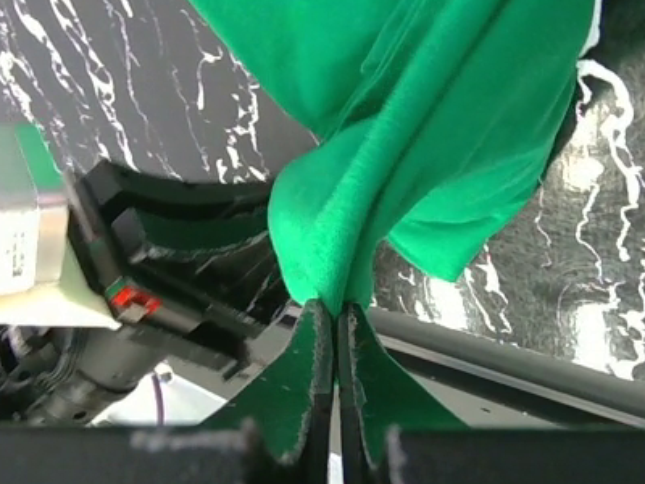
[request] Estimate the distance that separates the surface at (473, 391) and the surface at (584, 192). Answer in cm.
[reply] Roughly 14.9 centimetres
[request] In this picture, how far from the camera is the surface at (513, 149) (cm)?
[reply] Roughly 19.5 centimetres
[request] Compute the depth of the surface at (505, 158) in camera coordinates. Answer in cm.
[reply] Roughly 19.6 centimetres
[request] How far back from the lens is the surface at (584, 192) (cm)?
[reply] Roughly 23.9 centimetres
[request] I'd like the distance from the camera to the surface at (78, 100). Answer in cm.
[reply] Roughly 47.1 centimetres
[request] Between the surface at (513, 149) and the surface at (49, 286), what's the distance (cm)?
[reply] Roughly 15.4 centimetres
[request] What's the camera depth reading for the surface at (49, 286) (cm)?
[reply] Roughly 20.5 centimetres
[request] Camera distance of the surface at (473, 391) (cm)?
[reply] Roughly 34.7 centimetres
